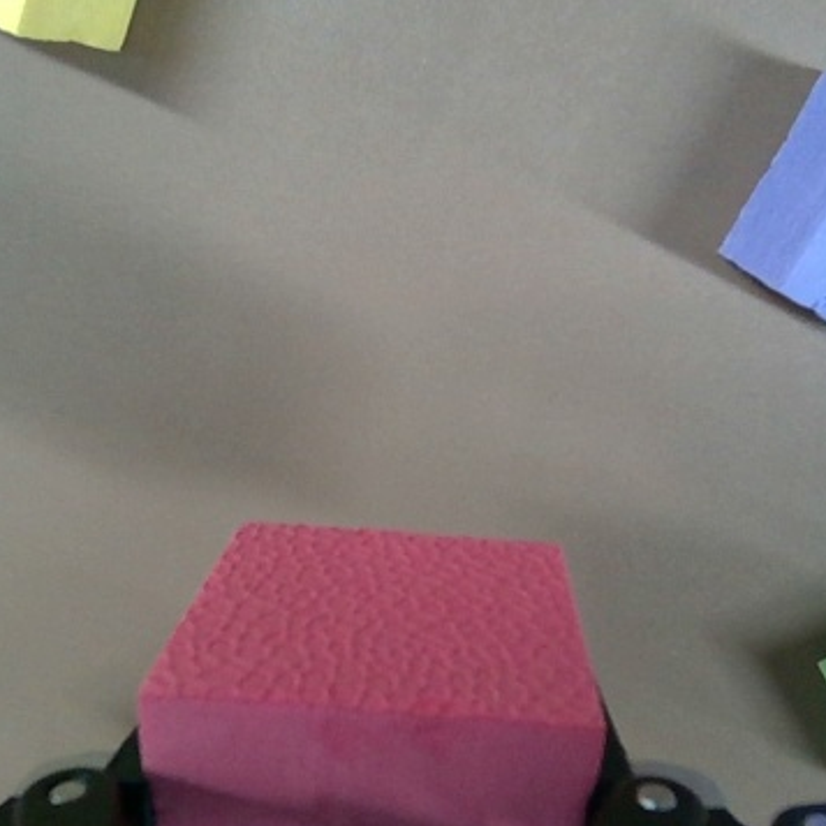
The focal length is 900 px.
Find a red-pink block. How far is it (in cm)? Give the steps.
Location: (375, 723)
Edge pixels: (142, 733), (605, 733)
Size in the image = 605 − 142 = 463 px
Physical size ≈ 6.0 cm
Depth = focal length × physical size / size in the image = 900 × 6.0 / 463 = 11.7 cm
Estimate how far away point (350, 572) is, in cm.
15.0
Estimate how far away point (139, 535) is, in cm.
31.7
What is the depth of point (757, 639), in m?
0.316
